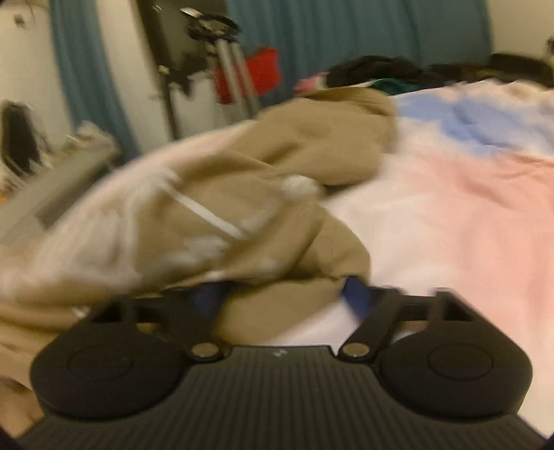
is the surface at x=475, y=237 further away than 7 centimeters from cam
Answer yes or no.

Yes

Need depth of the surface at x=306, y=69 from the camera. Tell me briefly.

About 130.2 centimeters from the camera.

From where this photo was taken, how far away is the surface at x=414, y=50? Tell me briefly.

Somewhere near 117.3 centimeters.

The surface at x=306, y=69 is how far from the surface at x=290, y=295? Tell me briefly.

Best guess: 147.3 centimeters.

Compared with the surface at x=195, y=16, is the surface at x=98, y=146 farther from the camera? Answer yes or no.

Yes

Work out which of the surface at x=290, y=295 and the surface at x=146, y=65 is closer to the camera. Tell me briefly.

That's the surface at x=290, y=295.

